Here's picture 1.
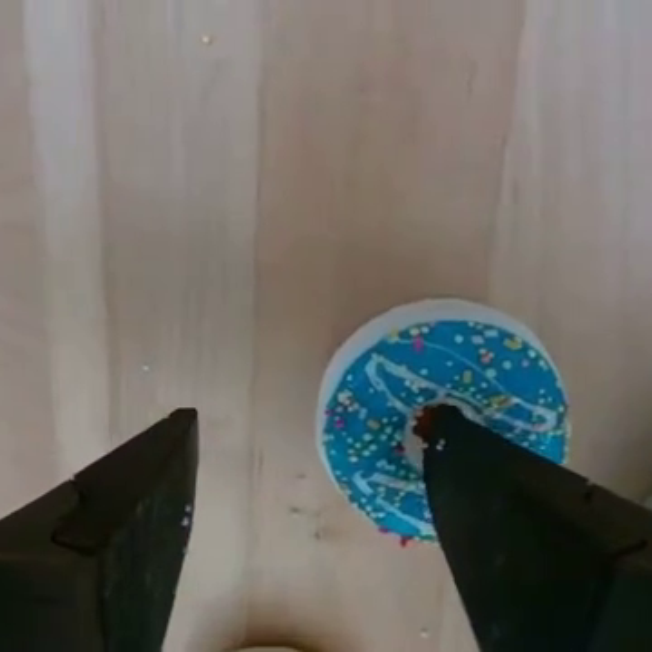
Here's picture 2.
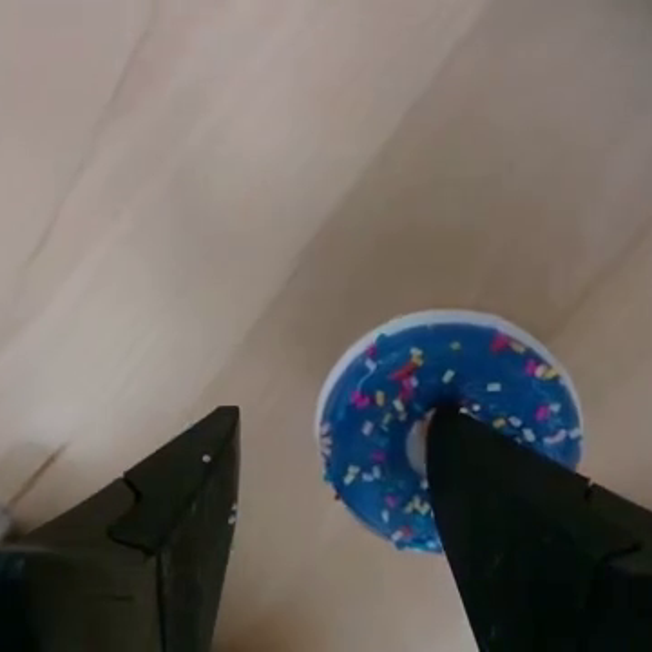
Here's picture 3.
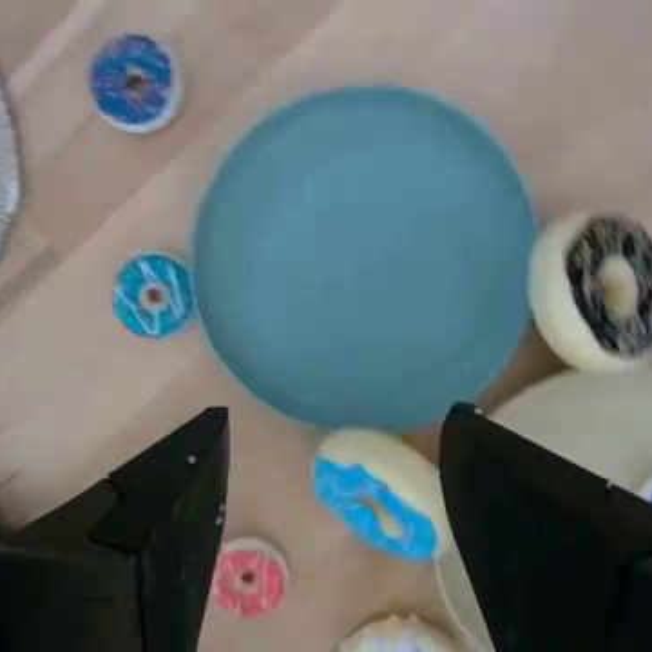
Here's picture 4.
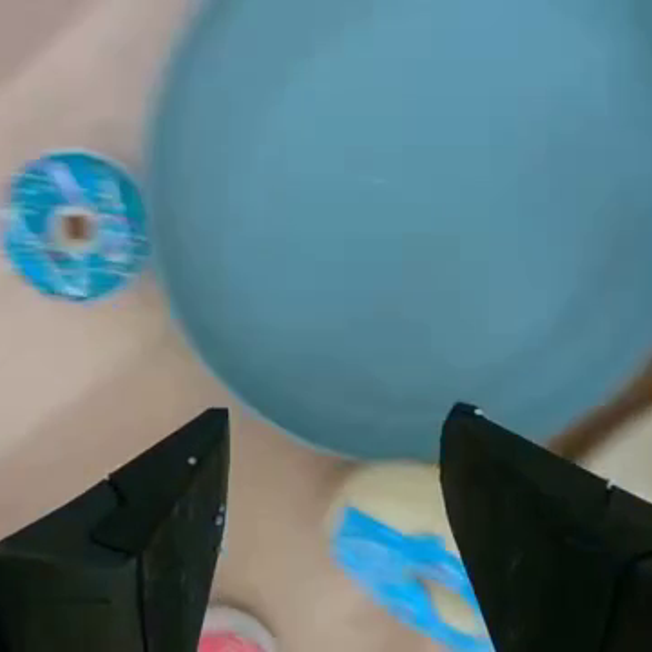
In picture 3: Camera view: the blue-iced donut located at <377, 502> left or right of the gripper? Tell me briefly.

Right, I think.

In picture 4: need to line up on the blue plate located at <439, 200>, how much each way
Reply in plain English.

2.0 inches to the right and 1.2 inches up in the end effector's frame.

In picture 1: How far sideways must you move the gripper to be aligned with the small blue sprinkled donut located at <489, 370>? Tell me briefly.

About 1.2 inches to the right, I think.

